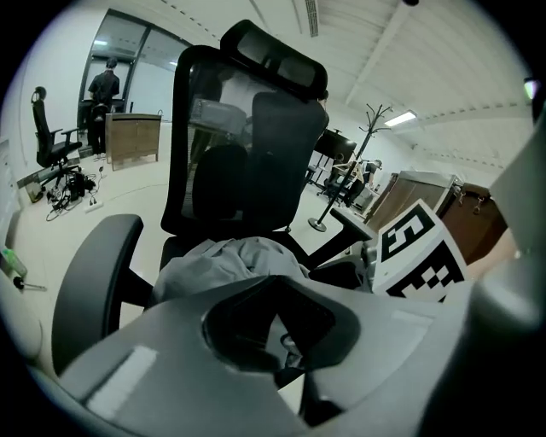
In three-dimensional space, how far apart are point 370,300 and point 341,303 in cm?
Answer:
The estimated distance from point 341,303 to point 370,300 is 1.7 cm.
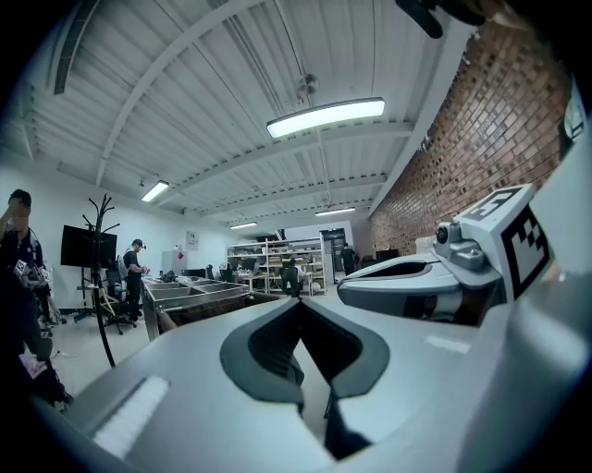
In three-dimensional space, how far apart are point 357,347 and point 351,321 in cm?
Answer:
The estimated distance from point 351,321 to point 357,347 is 1.5 cm.
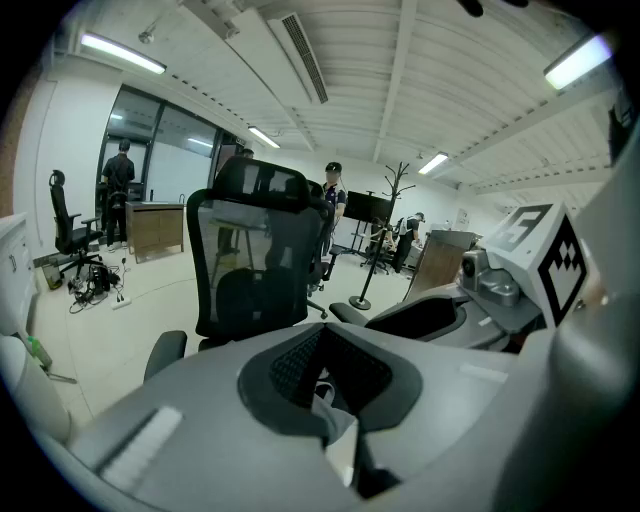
In three-dimensional space, how far apart are point 372,347 and point 245,375 in cm?
Answer:
The estimated distance from point 245,375 to point 372,347 is 6.0 cm.
